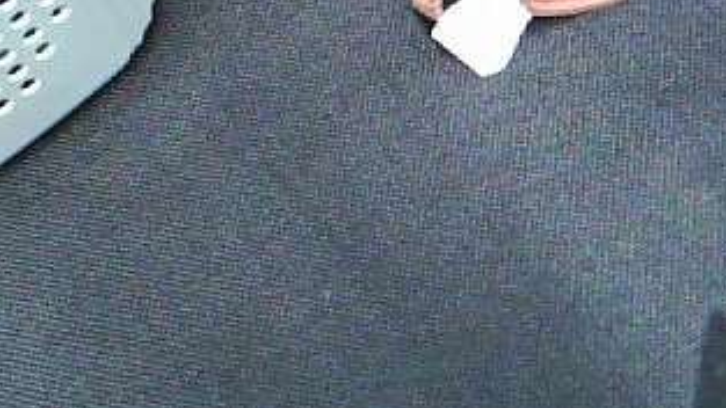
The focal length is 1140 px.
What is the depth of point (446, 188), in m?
0.364
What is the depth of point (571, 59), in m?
0.377
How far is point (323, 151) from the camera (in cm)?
37.6
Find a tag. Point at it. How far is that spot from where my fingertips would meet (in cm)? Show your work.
Where the fingertips would meet: at (326, 396), depth ~ 12.1 cm
Tag: at (476, 28), depth ~ 37.3 cm
Forward = object depth - fingertip depth = 37.3 - 12.1 = 25.2 cm
Right of the fingertips ~ 4.9 cm
Down from the fingertips ~ -5.3 cm
Total distance = sqrt(forward**2 + right**2 + down**2) = sqrt(25.2**2 + 4.9**2 + (-5.3)**2) = 26.2 cm
